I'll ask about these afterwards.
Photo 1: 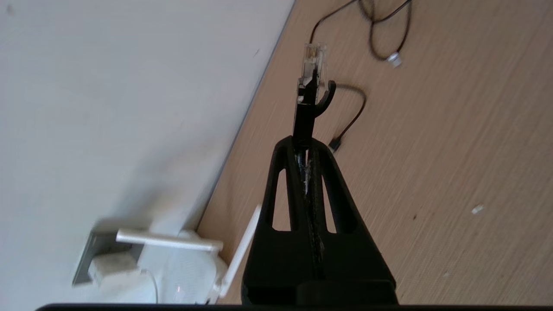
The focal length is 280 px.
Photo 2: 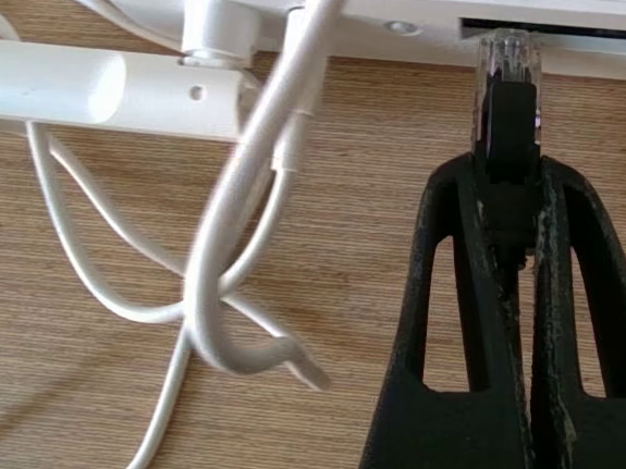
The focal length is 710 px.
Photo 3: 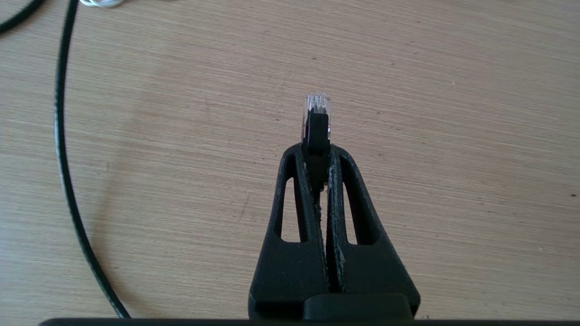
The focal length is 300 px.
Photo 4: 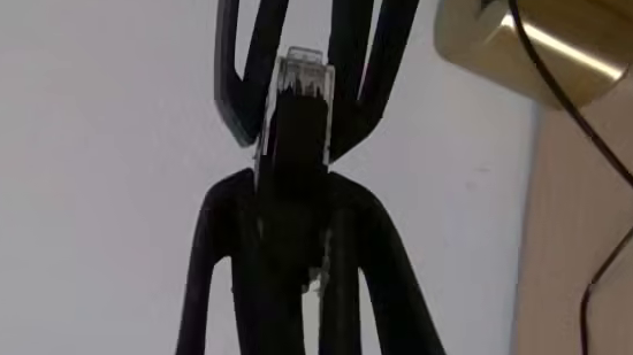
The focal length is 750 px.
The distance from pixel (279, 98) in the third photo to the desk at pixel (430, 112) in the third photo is 134 millimetres.
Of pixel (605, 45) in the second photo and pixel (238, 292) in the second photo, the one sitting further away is pixel (238, 292) in the second photo.
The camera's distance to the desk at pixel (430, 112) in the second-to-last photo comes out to 260 millimetres.
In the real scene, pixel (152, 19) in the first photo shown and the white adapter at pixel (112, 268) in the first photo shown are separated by 355 millimetres, point to point.
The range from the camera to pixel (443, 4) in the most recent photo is 617 millimetres.
